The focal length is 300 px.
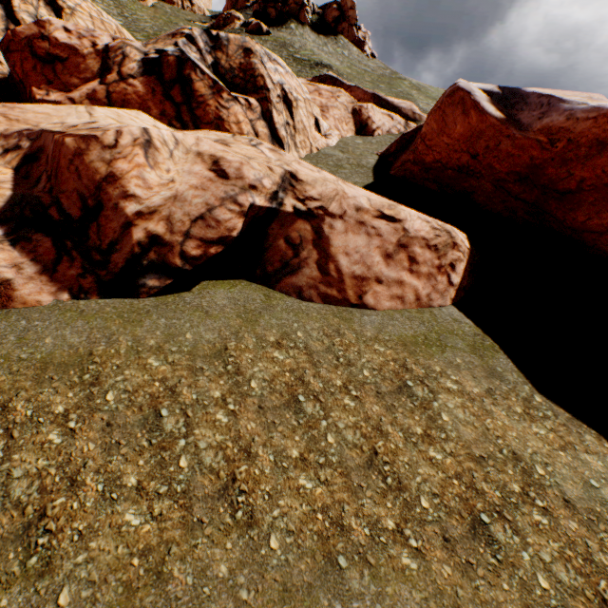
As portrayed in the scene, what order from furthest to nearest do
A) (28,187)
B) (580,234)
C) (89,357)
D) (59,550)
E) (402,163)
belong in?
(402,163)
(580,234)
(28,187)
(89,357)
(59,550)

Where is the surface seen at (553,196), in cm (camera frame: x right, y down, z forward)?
(1195, -517, 1456)

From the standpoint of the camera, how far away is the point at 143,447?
584 cm

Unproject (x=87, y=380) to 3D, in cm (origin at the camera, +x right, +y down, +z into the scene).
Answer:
(-464, 164, 653)

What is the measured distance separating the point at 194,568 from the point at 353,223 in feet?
31.7

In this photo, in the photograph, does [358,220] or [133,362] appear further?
[358,220]

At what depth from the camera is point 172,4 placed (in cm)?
5869

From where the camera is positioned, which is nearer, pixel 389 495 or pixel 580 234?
pixel 389 495

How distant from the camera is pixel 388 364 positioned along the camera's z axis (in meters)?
8.50

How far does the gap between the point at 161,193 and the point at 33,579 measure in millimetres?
8081

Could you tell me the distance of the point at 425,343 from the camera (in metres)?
9.31

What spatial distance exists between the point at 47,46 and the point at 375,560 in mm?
25101

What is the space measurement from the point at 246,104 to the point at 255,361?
16599 millimetres

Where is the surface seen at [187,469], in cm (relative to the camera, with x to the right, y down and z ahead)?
(-218, 311, 571)

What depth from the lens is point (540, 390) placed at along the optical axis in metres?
8.49

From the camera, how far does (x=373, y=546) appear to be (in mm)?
5336

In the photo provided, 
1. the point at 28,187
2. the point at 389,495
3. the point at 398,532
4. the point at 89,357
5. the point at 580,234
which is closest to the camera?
the point at 398,532

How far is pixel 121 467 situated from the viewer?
218 inches

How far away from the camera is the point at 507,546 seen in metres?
5.63

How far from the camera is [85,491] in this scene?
5191 mm

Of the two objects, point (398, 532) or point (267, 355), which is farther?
point (267, 355)

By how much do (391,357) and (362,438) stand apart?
2.69 m

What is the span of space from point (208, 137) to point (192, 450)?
37.5 feet
